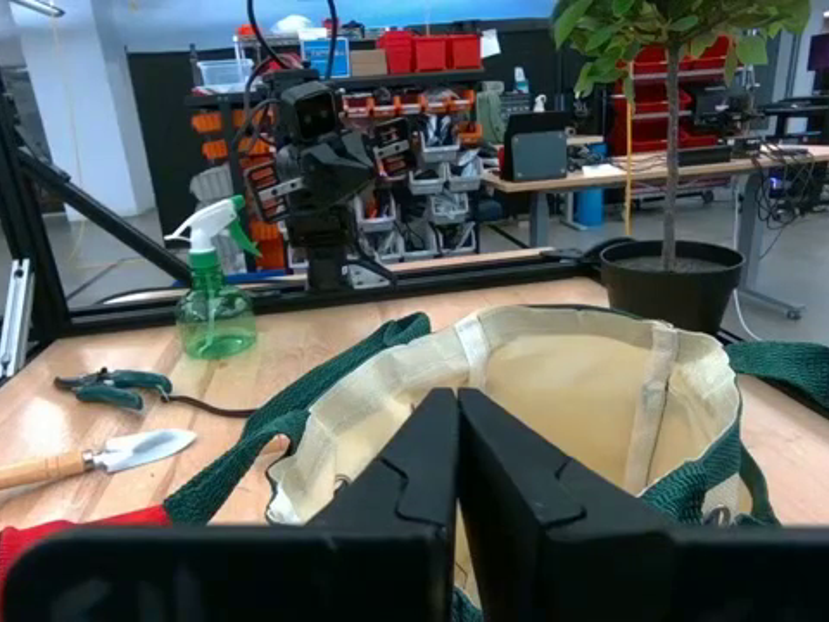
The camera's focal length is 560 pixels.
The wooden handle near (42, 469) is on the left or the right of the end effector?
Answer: Left
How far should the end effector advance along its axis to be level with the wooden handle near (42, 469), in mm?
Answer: 251 millimetres
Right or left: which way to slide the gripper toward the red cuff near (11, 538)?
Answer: Left
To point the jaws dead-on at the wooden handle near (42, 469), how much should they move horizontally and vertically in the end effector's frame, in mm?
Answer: 276 millimetres to the left and 197 millimetres down
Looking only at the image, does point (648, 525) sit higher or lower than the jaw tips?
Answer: Lower
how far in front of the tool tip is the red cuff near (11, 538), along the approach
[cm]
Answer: 11.9 centimetres
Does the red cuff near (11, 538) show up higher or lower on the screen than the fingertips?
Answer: Lower
